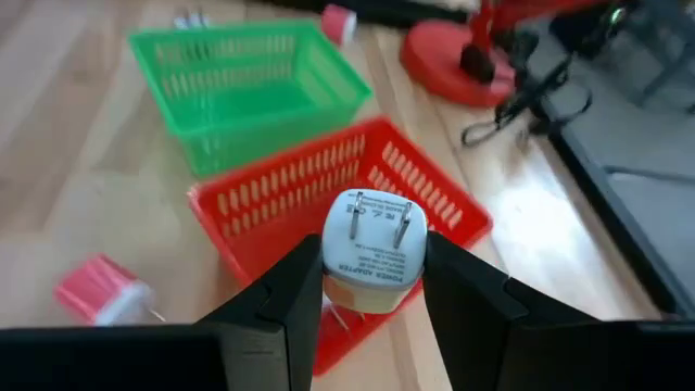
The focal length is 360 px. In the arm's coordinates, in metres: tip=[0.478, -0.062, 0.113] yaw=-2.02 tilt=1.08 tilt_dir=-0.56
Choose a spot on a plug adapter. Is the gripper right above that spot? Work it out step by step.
Plug adapter: at (369, 252)
Going straight down, the gripper lands at: (381, 255)
Error right in the picture ≈ -0.006 m
Error up in the picture ≈ -0.005 m
Picture right, in the arm's axes = (cos(yaw), sin(yaw)) = (cos(-2.02), sin(-2.02)) = (-0.434, -0.901)
Picture up, in the arm's axes = (-sin(yaw), cos(yaw)) = (0.901, -0.434)
Move = error right · picture right + error up · picture up = -0.006 · (-0.434, -0.901) + (-0.005) · (0.901, -0.434) = (-0.002, 0.008) m
Target = tip + move = (0.478, -0.062) + (-0.002, 0.008) = (0.476, -0.054) m
Distance to move = √((-0.002)² + 0.008²) = 0.008 m
Lined up (within 0.02 m)? 0.008 < 0.02, so yes
